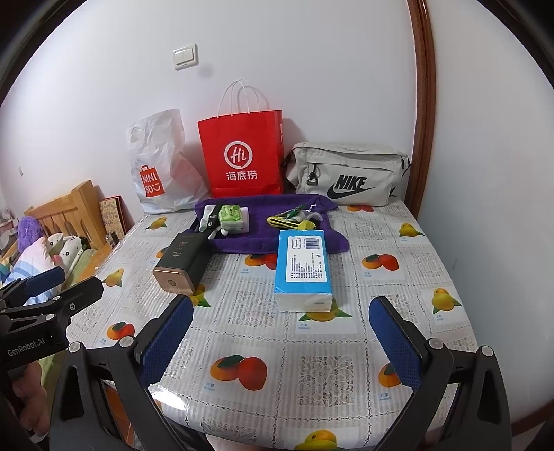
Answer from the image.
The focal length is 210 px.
Question: Distance of the grey Nike pouch seen at (346, 173) from the lens?
Answer: 565 mm.

Question: what depth is the blue tissue pack seen at (303, 269) at
Answer: 343 mm.

Question: Of the white Miniso bag seen at (156, 163) and the table seen at (325, 371), which one is farther from the camera?
Answer: The white Miniso bag.

Question: Give the depth of the purple towel seen at (263, 239) relative to the camera.
Answer: 448 mm.

Question: What's the range from the camera to the red paper bag seen at (242, 156)?
Answer: 577 mm.

